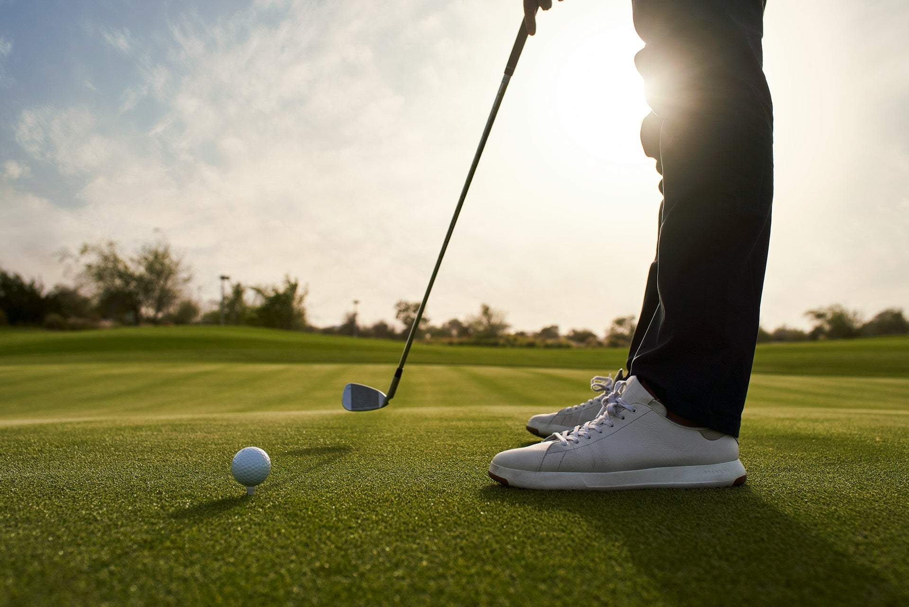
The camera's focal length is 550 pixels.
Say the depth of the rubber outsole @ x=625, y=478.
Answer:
56.9 centimeters from the camera.
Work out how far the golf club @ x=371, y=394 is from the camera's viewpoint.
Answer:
Depth: 109.4 centimeters.
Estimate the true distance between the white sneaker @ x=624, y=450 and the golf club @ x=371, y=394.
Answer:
Around 61.8 centimeters.
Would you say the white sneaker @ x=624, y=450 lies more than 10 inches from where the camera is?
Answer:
Yes
